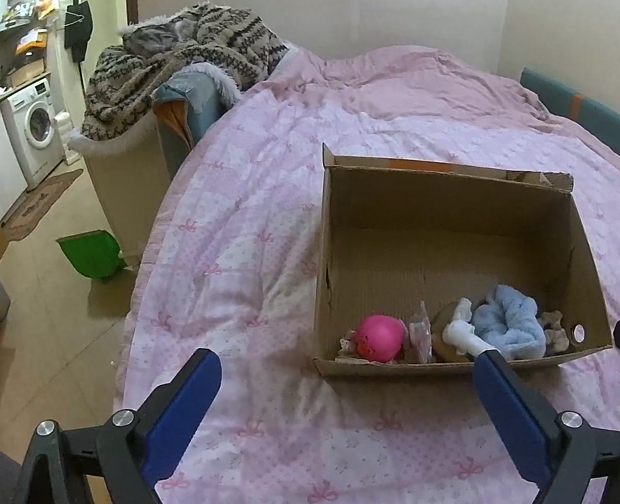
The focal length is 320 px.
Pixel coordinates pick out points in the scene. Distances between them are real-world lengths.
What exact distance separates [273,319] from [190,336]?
9.8 centimetres

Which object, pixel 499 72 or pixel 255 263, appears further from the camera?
pixel 499 72

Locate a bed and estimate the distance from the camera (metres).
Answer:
(403, 115), 0.924 metres

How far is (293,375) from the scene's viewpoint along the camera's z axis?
11.28 inches

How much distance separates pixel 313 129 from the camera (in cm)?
70.3

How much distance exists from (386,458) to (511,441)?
197 millimetres

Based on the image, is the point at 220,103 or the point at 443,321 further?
the point at 220,103

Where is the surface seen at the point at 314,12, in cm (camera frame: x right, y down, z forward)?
(-1.6, -124.5, 131.0)

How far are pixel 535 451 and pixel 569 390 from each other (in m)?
0.296

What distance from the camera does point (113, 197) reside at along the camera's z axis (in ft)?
2.645

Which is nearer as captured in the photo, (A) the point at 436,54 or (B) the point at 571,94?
(B) the point at 571,94

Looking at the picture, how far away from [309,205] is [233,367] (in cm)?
28.3

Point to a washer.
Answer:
(39, 128)

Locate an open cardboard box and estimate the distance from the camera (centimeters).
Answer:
[454,218], 34.1 centimeters

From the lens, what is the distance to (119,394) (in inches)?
10.93

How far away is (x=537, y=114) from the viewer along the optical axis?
100.7cm

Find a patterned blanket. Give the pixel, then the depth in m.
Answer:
[186, 59], 0.562 m

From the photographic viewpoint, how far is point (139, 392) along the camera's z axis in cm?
27.5

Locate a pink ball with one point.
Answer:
[379, 330]

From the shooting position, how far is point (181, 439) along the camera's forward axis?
0.073 m

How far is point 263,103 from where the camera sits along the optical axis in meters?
0.735

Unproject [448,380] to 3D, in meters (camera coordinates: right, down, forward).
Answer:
(0.134, 0.127, 0.273)
